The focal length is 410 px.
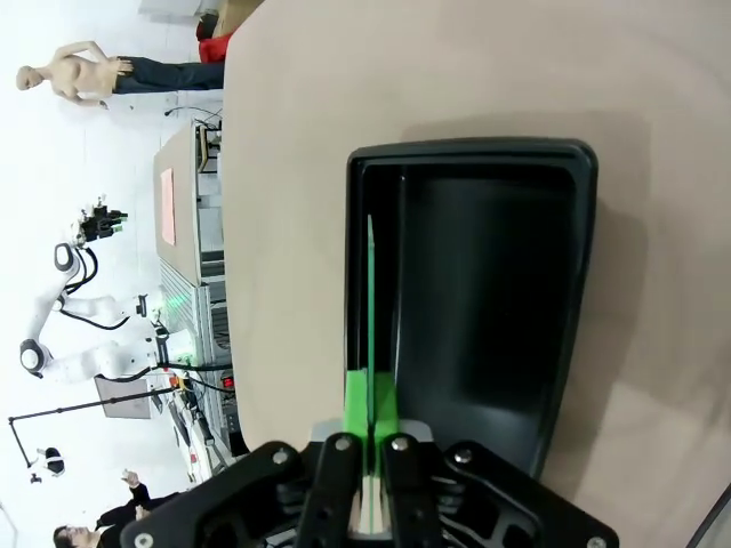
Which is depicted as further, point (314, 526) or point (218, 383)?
point (218, 383)

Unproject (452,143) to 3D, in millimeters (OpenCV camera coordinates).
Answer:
(31, -53, 147)

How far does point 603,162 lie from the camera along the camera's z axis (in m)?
0.133

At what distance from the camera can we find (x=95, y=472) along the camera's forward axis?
92.31 inches

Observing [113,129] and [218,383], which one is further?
[113,129]

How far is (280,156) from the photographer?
35.0cm

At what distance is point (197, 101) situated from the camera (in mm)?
2707

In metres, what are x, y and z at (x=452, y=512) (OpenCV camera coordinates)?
(0.022, 0.061, 0.098)

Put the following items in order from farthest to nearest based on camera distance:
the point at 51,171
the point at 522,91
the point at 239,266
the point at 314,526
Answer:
the point at 51,171 > the point at 239,266 > the point at 522,91 > the point at 314,526

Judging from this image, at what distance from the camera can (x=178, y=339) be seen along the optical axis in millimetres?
1463

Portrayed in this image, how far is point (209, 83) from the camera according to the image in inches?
91.81

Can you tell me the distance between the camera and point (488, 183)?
0.173m

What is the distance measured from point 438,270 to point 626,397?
0.111 m

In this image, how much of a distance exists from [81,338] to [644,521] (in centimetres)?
310.3

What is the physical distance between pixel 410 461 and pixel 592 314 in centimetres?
9.5

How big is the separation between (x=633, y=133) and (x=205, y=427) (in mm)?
1757

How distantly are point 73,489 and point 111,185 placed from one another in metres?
2.287

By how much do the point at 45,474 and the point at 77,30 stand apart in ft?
9.556

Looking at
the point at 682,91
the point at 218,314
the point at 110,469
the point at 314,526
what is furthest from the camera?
the point at 110,469

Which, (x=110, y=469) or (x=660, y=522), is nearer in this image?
(x=660, y=522)

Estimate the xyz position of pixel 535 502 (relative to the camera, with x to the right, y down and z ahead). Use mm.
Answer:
(39, 52, 83)

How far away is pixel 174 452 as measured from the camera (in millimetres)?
2719

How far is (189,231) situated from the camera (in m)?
1.368
